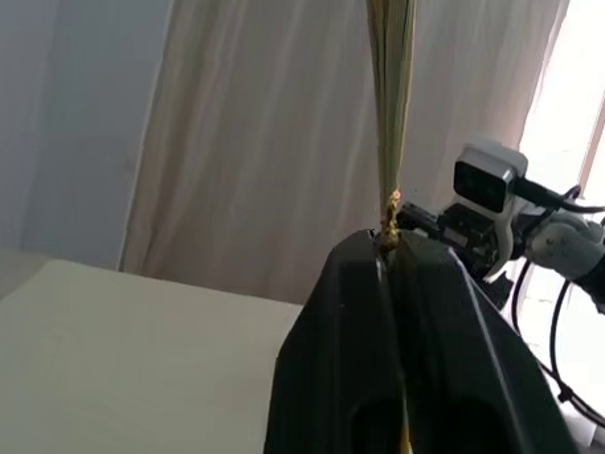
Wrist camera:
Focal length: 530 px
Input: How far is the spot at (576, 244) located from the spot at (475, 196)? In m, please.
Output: 0.092
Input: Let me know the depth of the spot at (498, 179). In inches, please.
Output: 14.3
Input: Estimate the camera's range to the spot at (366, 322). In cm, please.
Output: 6.6
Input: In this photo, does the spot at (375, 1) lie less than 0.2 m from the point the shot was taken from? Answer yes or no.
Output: Yes
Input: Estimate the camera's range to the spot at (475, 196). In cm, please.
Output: 38.4
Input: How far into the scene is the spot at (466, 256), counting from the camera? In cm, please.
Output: 39.3
